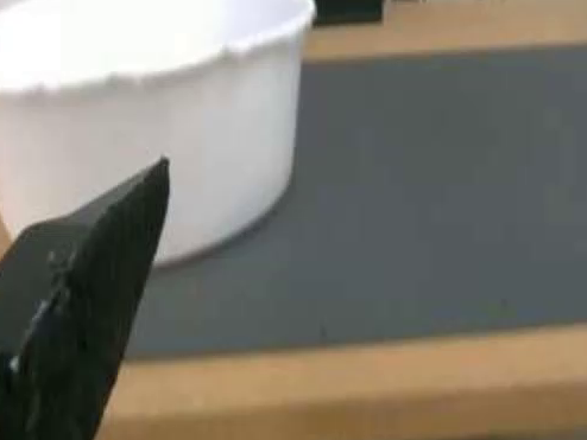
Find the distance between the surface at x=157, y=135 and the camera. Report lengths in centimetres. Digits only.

29.8

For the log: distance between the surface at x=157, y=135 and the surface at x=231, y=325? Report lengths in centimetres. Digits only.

8.1

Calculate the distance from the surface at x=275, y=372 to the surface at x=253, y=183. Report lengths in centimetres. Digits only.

9.9

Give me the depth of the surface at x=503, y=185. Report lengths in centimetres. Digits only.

37.6

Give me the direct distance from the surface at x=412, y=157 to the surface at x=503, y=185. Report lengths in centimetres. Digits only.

6.9

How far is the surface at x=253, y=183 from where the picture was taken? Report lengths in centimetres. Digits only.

34.3

